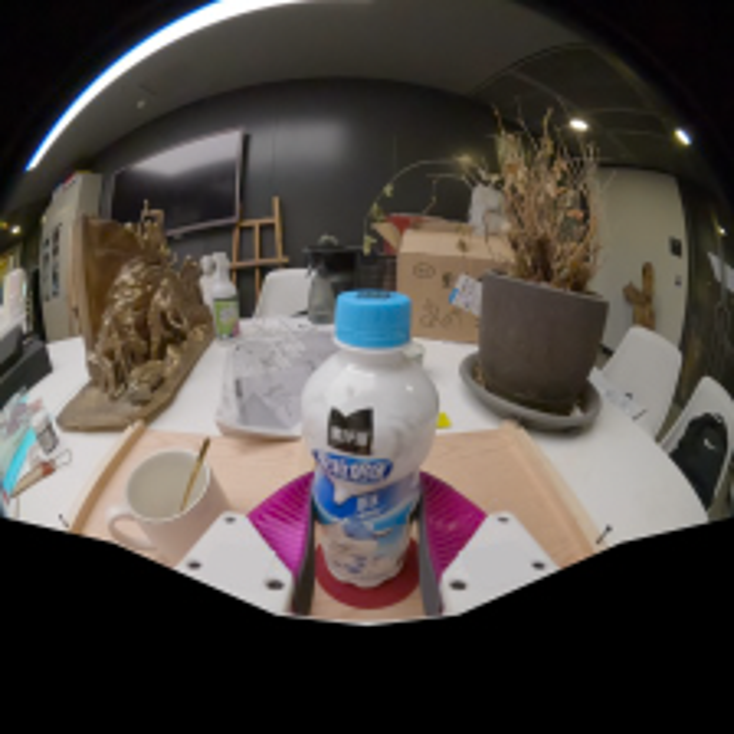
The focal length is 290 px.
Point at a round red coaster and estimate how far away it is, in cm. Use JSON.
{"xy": [404, 584], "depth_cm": 17.2}
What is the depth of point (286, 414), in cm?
38.2
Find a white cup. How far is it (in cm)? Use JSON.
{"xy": [155, 493], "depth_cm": 18.1}
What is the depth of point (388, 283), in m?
1.948
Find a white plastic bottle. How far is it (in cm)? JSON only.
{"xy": [371, 414], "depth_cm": 9.1}
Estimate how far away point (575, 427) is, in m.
0.363
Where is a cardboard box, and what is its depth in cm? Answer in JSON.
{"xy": [430, 263], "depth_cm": 64.8}
